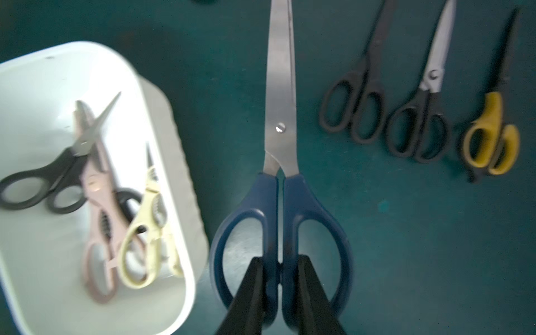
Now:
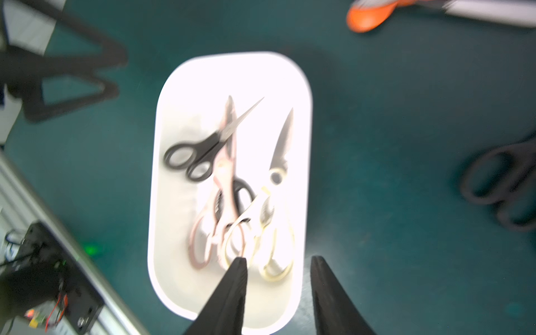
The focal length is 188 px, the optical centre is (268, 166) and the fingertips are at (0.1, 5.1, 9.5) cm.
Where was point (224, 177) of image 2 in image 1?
[101, 194]
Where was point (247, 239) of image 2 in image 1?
[149, 247]
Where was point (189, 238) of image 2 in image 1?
[83, 275]
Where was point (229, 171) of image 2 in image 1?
[106, 185]
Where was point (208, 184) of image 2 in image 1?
[86, 208]
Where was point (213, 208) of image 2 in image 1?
[100, 231]
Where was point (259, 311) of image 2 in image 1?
[169, 314]
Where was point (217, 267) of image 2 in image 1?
[126, 290]
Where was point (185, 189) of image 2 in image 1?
[57, 223]
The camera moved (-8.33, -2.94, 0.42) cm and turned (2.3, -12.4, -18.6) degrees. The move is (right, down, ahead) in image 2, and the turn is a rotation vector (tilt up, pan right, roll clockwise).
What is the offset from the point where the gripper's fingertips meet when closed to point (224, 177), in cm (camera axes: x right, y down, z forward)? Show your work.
Same point in image 1: (101, 194)
Lens distortion: small
Corrected for the turn = (101, 194) rotated by (-2.3, 12.4, 18.6) degrees = (161, 156)
Parallax in x = 161 - 224 = -63 px
Pixels from centre = 161 - 268 = -107 px
Depth = (focal length * move right - pixels from centre * move ahead) / parallax = (188 * (-8.33) - (-107) * 0.42) / (-63) = (-1566.04 - (-44.94)) / (-63) = -1521.1 / (-63) = 24.1 cm
Right of the camera = (x - centre x) * depth / focal length = (224 - 268) * 24.1 / 188 = -5.6 cm
Down from the camera = (y - centre y) * depth / focal length = (177 - 166) * 24.1 / 188 = 1.4 cm
From the fingertips = (right, down, depth) - fingertips = (-5.6, 1.4, 24.1) - (0.1, 5.1, 9.5) = (-5.7, -3.7, 14.6) cm
Between the fingers? no
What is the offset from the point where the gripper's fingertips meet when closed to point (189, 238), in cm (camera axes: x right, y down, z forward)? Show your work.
Same point in image 1: (83, 275)
Lens distortion: small
Corrected for the turn = (83, 275) rotated by (-2.3, 12.4, 18.6) degrees = (127, 216)
Parallax in x = 127 - 189 = -62 px
Pixels from centre = 127 - 268 = -141 px
Depth = (focal length * move right - pixels from centre * move ahead) / parallax = (188 * (-8.33) - (-141) * 0.42) / (-62) = (-1566.04 - (-59.22)) / (-62) = -1506.82 / (-62) = 24.3 cm
Right of the camera ~ -10.3 cm
Down from the camera ~ 8.8 cm
From the fingertips = (right, down, depth) - fingertips = (-10.3, 8.8, 24.3) - (0.1, 5.1, 9.5) = (-10.4, 3.7, 14.8) cm
Between the fingers? no
